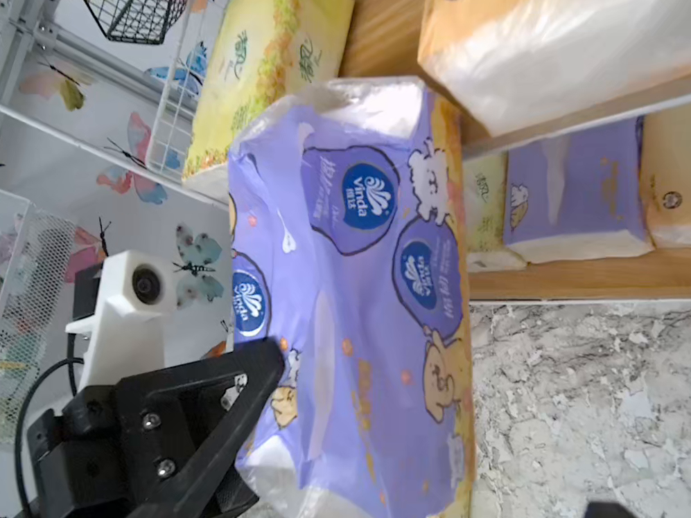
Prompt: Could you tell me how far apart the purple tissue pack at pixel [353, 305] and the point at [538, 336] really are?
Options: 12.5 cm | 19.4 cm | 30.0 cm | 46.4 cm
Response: 30.0 cm

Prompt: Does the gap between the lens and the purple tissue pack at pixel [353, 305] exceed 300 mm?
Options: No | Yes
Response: No

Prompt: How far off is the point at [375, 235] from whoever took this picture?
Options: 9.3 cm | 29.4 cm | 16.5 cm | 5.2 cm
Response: 16.5 cm

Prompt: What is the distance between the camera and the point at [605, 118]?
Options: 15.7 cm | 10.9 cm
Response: 15.7 cm

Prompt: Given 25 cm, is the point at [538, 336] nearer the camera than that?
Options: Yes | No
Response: No

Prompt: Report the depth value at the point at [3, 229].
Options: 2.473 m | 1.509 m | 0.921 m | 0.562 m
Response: 0.562 m

